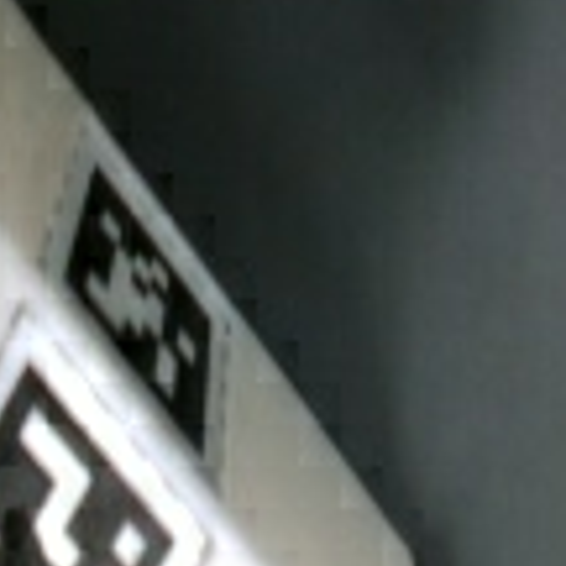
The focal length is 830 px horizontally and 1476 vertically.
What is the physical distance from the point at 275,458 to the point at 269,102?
0.03m

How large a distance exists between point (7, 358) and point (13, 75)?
22 millimetres

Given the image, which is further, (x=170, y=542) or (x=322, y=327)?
(x=322, y=327)

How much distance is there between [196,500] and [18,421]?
0.02 metres

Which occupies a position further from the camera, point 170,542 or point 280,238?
point 280,238

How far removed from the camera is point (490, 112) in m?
0.11

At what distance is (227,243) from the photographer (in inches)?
4.65

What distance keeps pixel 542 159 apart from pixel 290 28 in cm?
3.8

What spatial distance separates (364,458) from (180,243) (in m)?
0.03

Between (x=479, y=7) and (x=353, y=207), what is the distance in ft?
0.08

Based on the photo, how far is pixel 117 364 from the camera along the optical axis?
0.302 feet

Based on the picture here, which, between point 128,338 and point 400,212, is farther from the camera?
point 400,212

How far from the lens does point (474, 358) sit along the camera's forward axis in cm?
12.4

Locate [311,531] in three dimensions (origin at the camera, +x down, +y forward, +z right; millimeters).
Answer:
(18, 109, 4)

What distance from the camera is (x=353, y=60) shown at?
4.40 inches

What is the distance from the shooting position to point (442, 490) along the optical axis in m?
0.13

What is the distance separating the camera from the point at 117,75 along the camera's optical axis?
0.11 meters

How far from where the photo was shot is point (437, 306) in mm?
122

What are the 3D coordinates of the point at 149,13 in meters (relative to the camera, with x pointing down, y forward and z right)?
(-0.020, 0.110, -0.018)

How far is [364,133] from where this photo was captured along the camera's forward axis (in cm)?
11.4

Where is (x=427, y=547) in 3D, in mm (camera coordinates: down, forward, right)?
(24, 132, 23)
